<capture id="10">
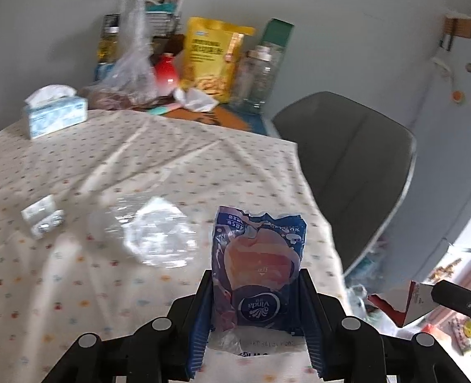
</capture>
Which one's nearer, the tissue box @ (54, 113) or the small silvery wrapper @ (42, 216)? small silvery wrapper
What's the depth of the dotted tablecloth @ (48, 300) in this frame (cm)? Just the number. 16.1
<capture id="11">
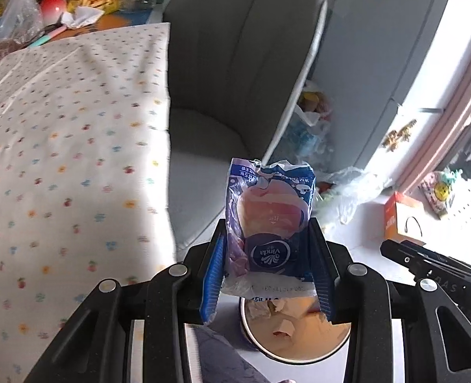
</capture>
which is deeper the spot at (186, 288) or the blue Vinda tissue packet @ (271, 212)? blue Vinda tissue packet @ (271, 212)
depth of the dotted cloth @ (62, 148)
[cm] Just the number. 18.1
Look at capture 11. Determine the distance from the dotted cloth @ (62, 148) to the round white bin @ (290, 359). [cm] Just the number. 49.7
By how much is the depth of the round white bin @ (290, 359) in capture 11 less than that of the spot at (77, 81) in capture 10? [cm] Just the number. 54.7
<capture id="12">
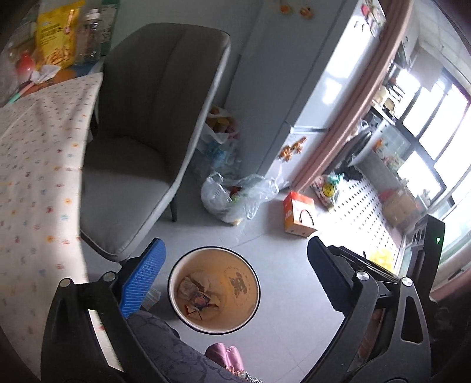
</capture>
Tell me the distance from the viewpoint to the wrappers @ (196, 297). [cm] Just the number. 55.3
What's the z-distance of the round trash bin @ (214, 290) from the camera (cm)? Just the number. 58.9
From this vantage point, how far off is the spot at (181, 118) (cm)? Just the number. 47.4
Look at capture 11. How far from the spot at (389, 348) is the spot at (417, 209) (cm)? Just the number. 129.4
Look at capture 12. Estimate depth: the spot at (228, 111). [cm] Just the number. 110.0
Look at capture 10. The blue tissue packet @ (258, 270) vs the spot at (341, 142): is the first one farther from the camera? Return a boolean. False
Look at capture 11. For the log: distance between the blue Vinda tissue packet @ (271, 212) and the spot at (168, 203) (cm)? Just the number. 42.9
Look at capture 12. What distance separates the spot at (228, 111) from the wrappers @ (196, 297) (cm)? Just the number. 104.8
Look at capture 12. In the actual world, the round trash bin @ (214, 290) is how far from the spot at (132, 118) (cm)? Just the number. 70.5
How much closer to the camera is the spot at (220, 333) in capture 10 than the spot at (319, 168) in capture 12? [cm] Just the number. 107.6
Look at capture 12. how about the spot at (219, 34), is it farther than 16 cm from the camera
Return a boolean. True
